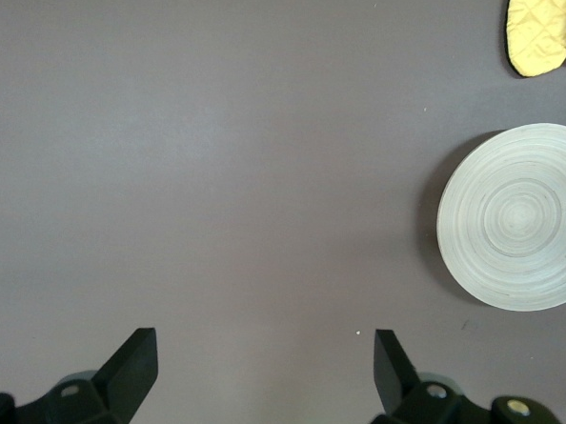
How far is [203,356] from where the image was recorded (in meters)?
0.656

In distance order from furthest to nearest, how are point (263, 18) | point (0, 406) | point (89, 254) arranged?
point (89, 254) > point (263, 18) > point (0, 406)

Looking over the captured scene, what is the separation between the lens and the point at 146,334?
0.146m

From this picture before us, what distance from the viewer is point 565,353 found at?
2.103 feet

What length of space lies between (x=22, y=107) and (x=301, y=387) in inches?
26.30

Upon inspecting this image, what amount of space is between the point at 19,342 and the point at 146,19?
597mm

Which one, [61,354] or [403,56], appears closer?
[403,56]

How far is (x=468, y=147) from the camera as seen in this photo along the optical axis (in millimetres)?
593

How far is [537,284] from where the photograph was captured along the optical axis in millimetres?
593

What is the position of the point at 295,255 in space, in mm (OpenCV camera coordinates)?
(22, 74, 625)

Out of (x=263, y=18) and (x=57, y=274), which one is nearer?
(x=263, y=18)

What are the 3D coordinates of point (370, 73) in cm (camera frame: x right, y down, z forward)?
(13.8, -21.8, 58.0)

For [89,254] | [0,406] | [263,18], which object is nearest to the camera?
[0,406]

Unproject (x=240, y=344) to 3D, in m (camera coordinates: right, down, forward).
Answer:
(-0.074, 0.234, 0.651)

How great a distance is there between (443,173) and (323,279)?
0.871 feet

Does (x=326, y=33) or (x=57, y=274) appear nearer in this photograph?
(x=326, y=33)

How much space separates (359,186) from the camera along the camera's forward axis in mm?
606

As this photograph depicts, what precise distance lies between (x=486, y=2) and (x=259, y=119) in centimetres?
39.5

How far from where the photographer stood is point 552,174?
569 mm

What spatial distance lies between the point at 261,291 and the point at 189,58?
1.305 ft

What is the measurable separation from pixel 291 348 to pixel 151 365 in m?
0.539

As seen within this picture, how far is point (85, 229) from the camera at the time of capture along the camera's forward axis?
2.055ft

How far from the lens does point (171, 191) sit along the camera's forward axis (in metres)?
0.614
